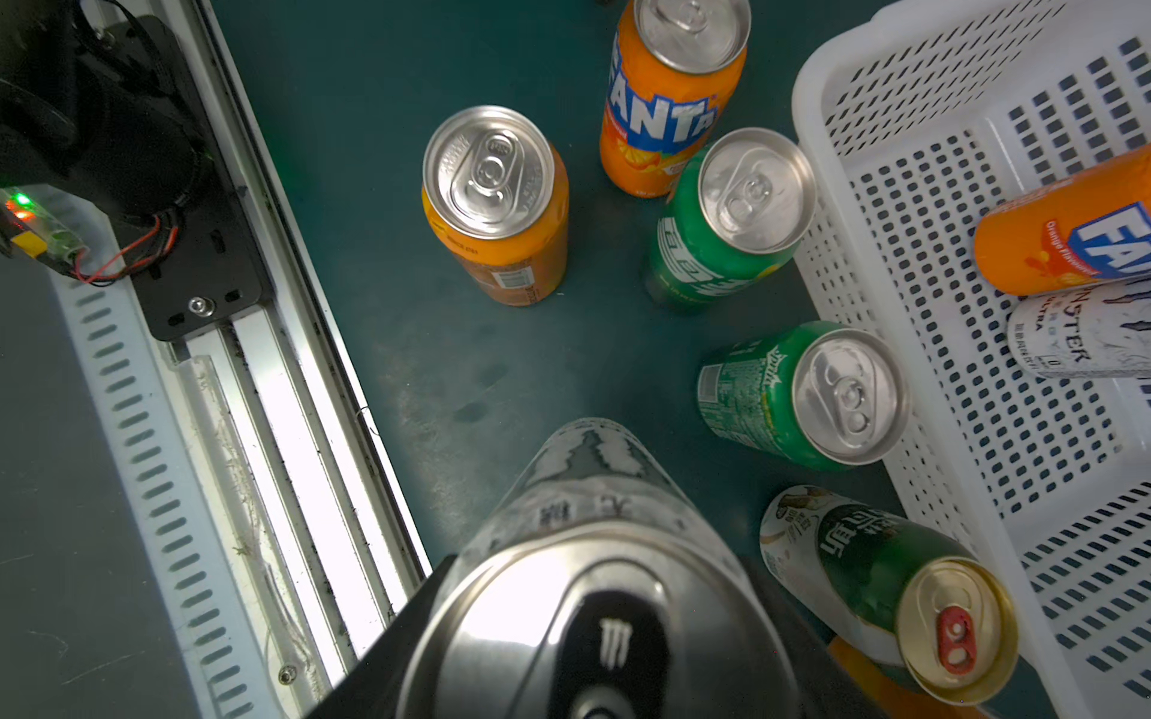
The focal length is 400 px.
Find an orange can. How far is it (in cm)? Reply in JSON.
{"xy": [681, 41], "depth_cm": 18.6}
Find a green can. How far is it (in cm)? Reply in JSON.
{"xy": [733, 223], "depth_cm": 18.2}
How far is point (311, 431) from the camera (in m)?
0.264
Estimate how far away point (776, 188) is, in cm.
18.6
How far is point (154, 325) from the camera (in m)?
0.256
